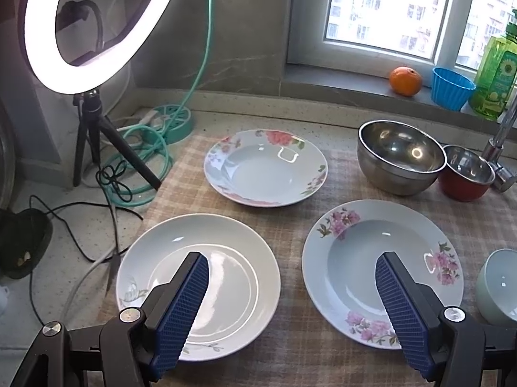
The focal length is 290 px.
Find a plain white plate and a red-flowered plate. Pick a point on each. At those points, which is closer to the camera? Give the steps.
Plain white plate: pixel (226, 282), depth ≈ 31.2 cm
Red-flowered plate: pixel (265, 168), depth ≈ 46.4 cm
Compare the depths: 31.2 < 46.4
Closer to the camera: plain white plate
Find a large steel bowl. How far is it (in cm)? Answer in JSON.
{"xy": [401, 156], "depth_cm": 46.7}
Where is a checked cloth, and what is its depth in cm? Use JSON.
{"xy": [298, 377], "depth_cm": 24.4}
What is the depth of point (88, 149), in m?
0.450
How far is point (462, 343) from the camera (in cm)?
6.0
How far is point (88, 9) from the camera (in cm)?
29.1
